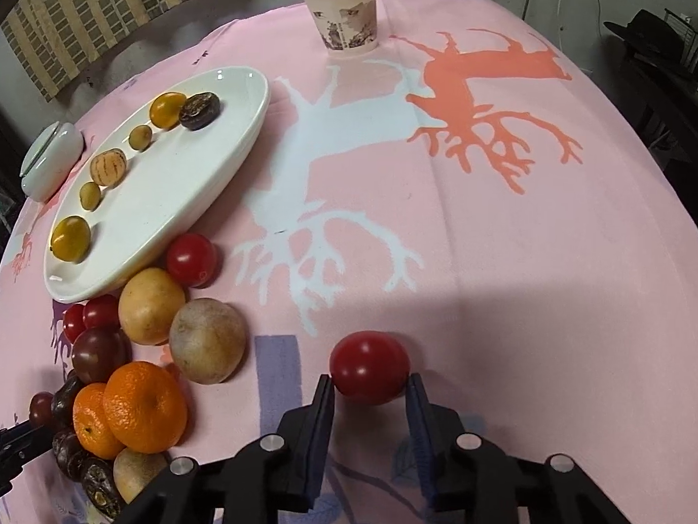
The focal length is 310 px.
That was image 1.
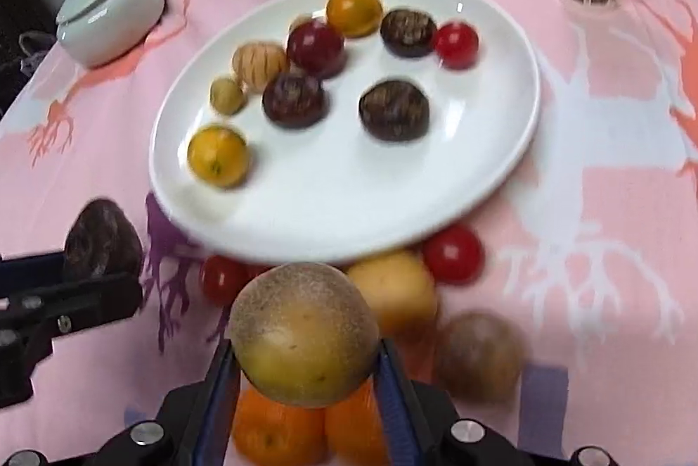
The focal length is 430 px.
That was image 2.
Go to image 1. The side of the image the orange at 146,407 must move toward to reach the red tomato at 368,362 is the right.
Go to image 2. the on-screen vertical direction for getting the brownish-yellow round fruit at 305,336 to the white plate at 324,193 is up
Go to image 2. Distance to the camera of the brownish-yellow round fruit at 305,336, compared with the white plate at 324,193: closer.
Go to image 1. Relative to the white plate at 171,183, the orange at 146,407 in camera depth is closer.
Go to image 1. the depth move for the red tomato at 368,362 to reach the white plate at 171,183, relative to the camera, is farther
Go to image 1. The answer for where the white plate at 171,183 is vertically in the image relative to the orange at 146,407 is up.
